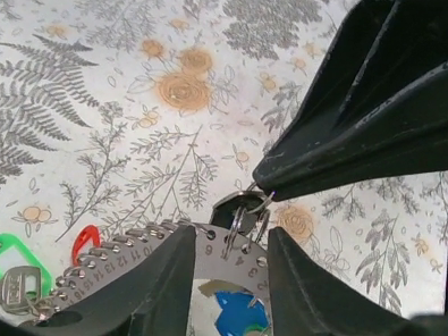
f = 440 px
Q1. How far off are the gripper fingertips from the green-headed key at 10,258?
A1. 16.3 cm

